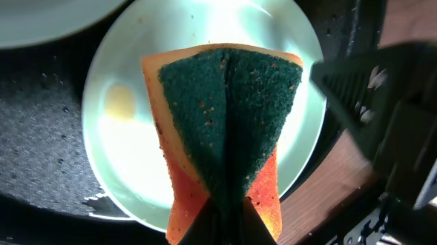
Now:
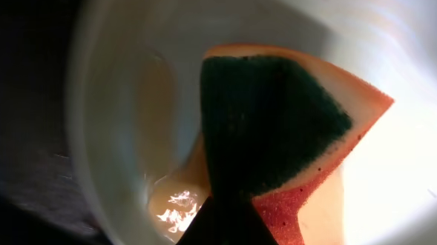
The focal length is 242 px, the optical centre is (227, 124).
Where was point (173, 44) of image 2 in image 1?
[130, 74]
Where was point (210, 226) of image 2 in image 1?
on the gripper
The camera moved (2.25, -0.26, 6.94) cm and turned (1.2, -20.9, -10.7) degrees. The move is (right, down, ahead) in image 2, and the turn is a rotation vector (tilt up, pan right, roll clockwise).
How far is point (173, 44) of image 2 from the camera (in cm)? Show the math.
Same point in image 1: (130, 74)
Lens distortion: small
Without the rotation = (130, 74) rotated by (-1.2, 20.9, 10.7) degrees = (232, 74)
Parallax in x = 232 − 173 = 59 px
Pixels from centre = 232 − 227 = 5 px
Depth = (focal length × move right − pixels from centre × move ahead) / parallax = (242 × 2.25 − 5 × 6.94) / 59 = (544.5 − 34.7) / 59 = 509.8 / 59 = 8.6 cm
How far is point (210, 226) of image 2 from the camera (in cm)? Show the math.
Same point in image 1: it moves with the camera, so can't triangulate
Depth ≈ 6.9 cm
